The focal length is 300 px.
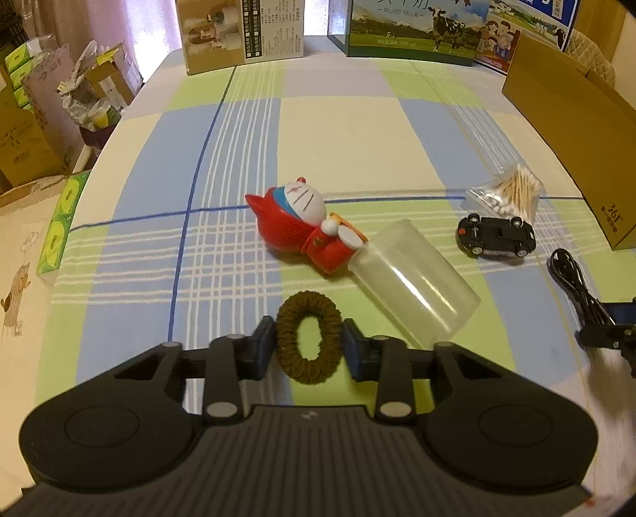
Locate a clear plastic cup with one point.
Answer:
[414, 279]

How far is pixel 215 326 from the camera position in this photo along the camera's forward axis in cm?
17.3

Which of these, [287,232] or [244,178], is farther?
[244,178]

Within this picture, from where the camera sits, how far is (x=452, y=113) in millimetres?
322

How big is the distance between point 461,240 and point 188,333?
203 mm

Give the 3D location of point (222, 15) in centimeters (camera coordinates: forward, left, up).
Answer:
(29.8, 12.1, 32.9)

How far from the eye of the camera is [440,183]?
0.810ft

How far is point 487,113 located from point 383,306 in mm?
352

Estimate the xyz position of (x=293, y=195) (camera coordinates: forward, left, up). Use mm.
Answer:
(173, 10, 34)

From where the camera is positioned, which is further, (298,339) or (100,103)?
(100,103)

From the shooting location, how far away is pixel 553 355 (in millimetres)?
157

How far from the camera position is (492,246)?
193 millimetres

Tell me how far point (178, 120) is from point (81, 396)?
32.3cm

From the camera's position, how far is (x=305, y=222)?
17.1cm

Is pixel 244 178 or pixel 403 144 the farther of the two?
pixel 403 144

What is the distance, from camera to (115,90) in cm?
65.8

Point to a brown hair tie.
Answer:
(308, 372)

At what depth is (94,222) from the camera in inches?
8.47

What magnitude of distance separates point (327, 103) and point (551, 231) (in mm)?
283
